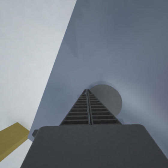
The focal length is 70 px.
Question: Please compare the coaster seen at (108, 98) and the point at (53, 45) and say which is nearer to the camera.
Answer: coaster seen at (108, 98)

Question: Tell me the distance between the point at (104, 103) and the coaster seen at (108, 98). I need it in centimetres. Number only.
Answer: 1.6

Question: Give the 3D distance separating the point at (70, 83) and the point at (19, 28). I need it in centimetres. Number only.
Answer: 170.4

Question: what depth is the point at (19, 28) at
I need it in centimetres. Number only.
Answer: 117.1

